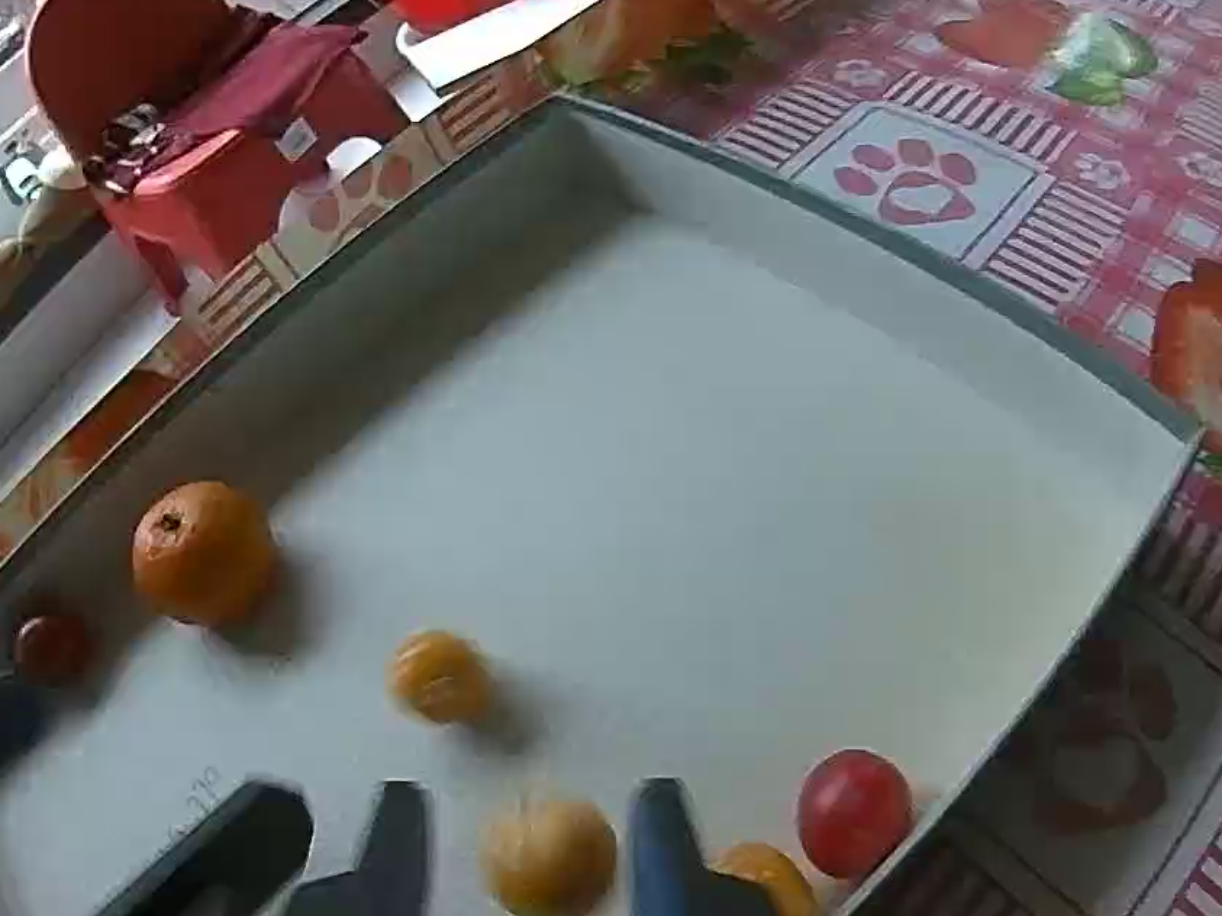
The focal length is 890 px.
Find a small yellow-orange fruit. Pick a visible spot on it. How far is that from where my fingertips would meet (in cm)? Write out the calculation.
Where the fingertips would meet: at (531, 832), depth ≈ 12.9 cm
Small yellow-orange fruit: at (442, 677), depth ≈ 19.2 cm
Ahead = object depth − fingertip depth = 19.2 − 12.9 = 6.3 cm
Right of the fingertips ≈ -1.9 cm
Down from the fingertips ≈ -1.7 cm
Distance = √(ahead² + right² + down²) = √(6.3² + (-1.9)² + (-1.7)²) = 6.8 cm
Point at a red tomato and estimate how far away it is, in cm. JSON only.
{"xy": [855, 810], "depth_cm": 14.8}
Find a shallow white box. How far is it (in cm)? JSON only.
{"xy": [1150, 452], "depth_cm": 15.4}
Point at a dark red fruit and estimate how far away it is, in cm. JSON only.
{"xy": [51, 644], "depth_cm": 23.1}
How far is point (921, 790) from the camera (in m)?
0.161
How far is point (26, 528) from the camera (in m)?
0.250
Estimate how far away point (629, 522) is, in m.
0.209
